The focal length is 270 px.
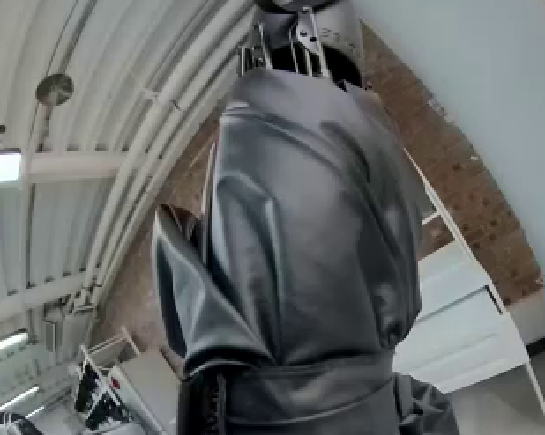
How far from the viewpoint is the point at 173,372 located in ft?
8.948

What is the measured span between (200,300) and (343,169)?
0.061m

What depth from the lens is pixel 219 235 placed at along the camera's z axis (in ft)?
0.280

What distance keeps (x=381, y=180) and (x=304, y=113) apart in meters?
0.036

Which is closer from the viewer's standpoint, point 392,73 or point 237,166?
point 237,166

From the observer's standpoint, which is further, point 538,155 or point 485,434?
point 485,434

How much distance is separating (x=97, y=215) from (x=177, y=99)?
1.639m

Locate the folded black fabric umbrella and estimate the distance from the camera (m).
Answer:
(297, 259), 0.077 m

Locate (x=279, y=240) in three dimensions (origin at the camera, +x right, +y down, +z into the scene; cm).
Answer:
(0.2, 0.7, 7.9)

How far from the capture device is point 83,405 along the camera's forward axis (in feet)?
10.597

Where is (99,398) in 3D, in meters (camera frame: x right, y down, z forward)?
(-2.363, 2.125, 2.696)

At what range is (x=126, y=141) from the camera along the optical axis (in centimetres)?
236.4

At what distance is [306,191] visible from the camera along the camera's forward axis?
8.4 centimetres

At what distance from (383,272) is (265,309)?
4.3cm

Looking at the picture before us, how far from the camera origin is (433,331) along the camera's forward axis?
694mm

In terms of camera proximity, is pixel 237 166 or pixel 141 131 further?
pixel 141 131

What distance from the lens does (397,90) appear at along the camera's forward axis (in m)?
1.424

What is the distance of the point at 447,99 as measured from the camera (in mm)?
1133
